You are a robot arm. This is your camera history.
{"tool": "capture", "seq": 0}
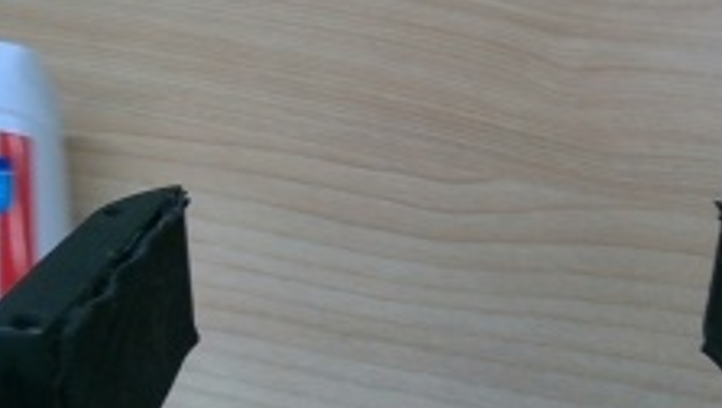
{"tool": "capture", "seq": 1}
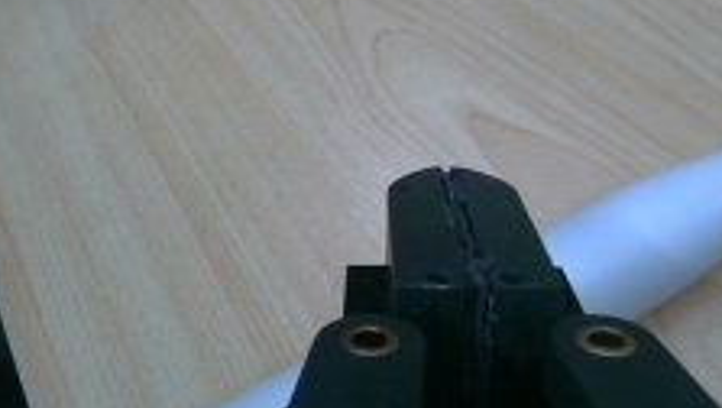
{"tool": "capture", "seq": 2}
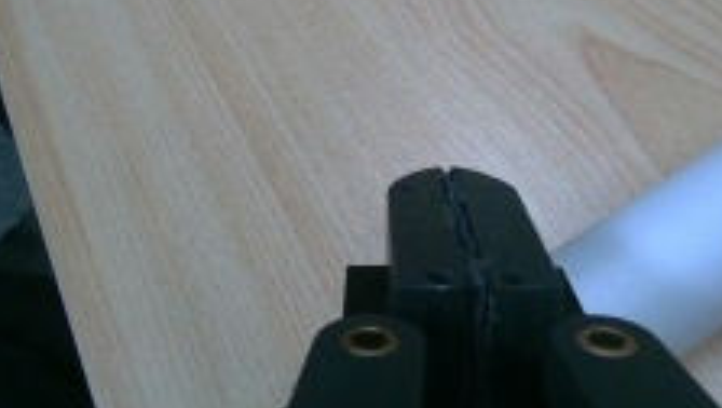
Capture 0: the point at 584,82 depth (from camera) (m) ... 0.207
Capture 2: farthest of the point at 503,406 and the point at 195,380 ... point at 195,380
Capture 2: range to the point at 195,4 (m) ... 0.193
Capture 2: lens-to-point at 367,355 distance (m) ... 0.071
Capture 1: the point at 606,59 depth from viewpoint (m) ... 0.182
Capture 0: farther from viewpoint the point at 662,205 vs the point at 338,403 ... point at 662,205
